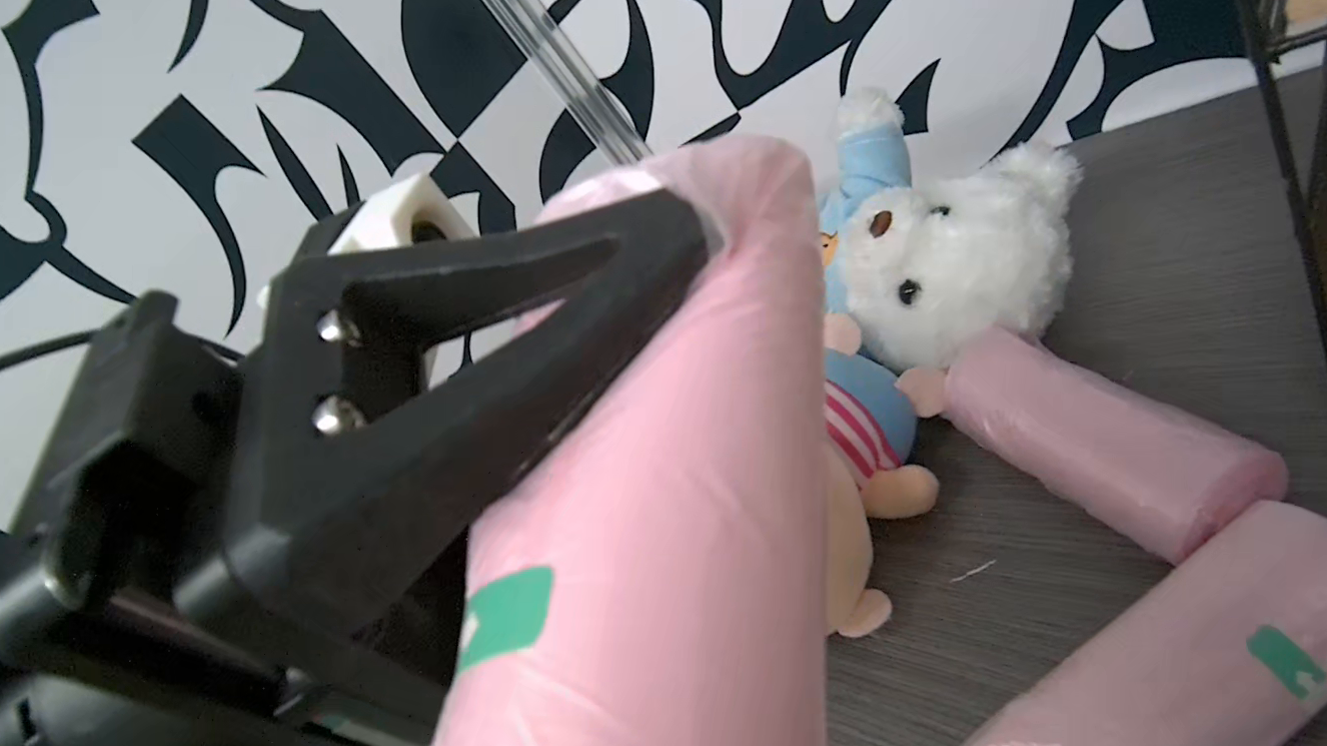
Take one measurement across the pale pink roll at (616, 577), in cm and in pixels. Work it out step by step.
Actual size ~ 4.9 cm
Opposite edges: (470, 578), (823, 577)
Apparent size = sqrt((823 - 470)**2 + (578 - 577)**2) = 353 px
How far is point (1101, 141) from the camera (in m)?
0.468
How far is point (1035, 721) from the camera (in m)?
0.232
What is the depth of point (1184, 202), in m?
0.383
